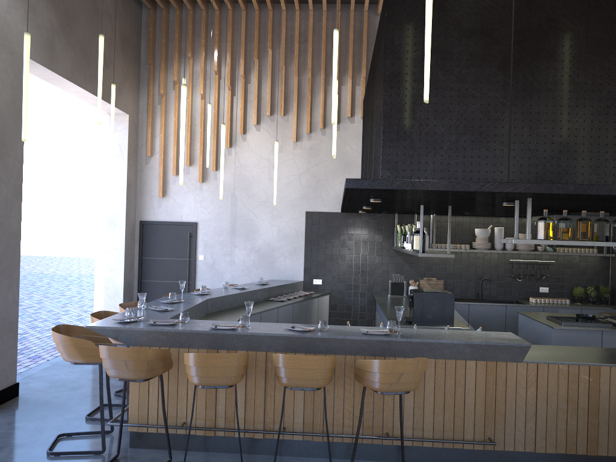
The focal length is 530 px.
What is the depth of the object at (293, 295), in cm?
849.1
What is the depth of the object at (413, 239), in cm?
702.9
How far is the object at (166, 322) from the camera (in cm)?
468.2
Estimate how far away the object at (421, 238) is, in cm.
641.1
